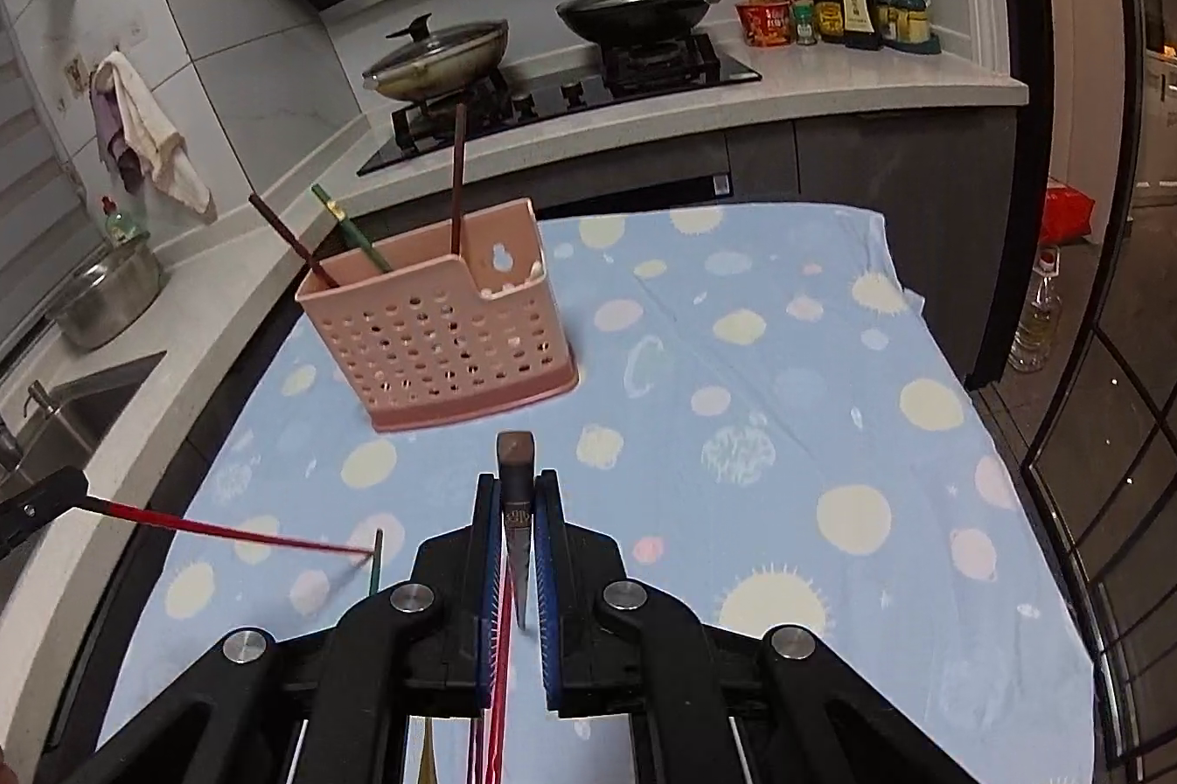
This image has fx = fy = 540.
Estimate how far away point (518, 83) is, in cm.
120.2
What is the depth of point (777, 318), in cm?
42.5
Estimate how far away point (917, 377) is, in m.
0.331
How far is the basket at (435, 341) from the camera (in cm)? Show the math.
Physical span ≈ 16.0 cm
Opposite edges: (408, 231), (461, 421)
Apparent span = √((461 - 408)² + (421 - 231)²) = 197 px
Depth = focal length · physical span / apparent span = 540 · 16.0 / 197 = 43.9 cm
